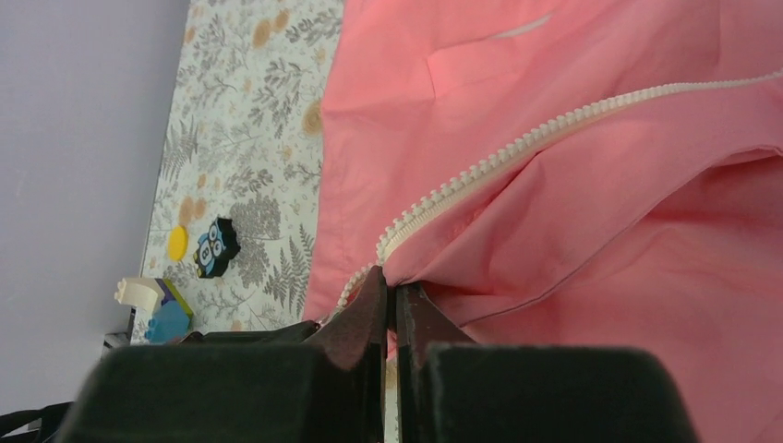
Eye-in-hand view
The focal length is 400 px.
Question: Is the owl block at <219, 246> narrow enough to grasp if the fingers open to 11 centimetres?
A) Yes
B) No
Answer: A)

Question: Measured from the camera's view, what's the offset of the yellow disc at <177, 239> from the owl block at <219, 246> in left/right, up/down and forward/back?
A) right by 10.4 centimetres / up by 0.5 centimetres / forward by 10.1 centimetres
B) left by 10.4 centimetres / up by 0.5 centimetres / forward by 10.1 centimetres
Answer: B)

